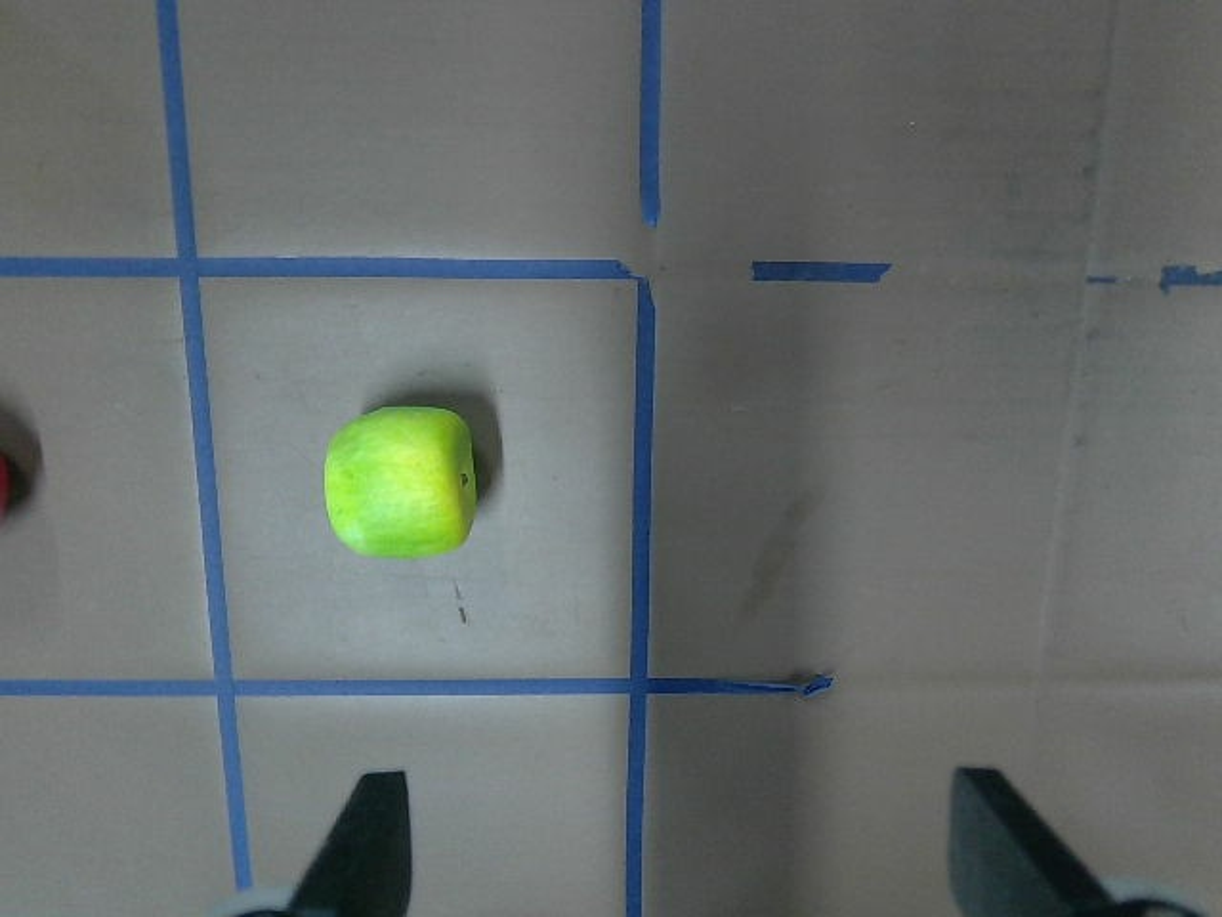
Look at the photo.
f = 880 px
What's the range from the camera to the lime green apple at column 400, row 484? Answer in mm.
413 mm
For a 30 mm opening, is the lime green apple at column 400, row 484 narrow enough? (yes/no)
no
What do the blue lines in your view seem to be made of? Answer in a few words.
Strips of adhesive tape
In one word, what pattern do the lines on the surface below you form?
Grid
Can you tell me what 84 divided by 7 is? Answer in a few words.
It is 12
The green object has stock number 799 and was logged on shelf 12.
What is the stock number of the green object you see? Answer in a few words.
Stock number 799
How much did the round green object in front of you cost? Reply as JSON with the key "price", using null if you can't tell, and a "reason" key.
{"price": null, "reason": "The cost can't be told from the photo"}
